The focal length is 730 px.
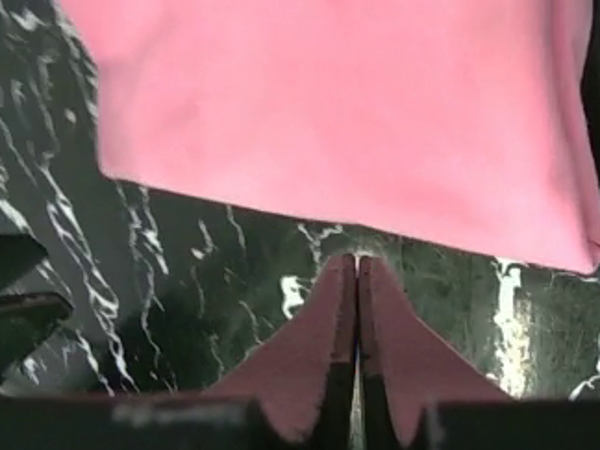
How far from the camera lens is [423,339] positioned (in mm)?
97

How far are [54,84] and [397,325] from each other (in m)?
0.29

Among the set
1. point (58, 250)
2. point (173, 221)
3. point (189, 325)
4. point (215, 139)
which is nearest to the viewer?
point (215, 139)

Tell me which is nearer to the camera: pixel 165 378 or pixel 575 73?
pixel 575 73

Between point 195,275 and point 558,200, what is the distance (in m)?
0.22

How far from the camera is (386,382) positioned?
0.274 feet

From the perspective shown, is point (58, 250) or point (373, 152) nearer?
point (373, 152)

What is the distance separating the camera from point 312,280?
31.5cm

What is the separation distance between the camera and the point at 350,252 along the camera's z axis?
0.953 ft

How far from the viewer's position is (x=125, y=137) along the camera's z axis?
29.8 cm

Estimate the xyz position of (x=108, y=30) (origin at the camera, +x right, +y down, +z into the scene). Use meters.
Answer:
(-0.073, -0.075, 0.280)

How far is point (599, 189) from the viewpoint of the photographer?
0.21m

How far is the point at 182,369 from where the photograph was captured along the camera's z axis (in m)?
0.43

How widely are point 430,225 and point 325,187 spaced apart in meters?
0.04

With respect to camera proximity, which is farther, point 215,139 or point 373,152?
point 215,139

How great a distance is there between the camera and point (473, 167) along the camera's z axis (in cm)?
19.6

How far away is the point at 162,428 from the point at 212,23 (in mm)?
223

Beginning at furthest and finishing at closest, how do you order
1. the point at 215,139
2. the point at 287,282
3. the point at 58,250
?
1. the point at 58,250
2. the point at 287,282
3. the point at 215,139

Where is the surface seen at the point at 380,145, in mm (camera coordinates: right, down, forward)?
(24, -24, 213)

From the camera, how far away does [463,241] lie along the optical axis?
0.21m

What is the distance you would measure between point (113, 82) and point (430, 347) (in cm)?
23.1

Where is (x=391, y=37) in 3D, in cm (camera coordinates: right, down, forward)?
(2.5, -5.1, 19.5)

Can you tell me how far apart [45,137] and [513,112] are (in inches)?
10.80
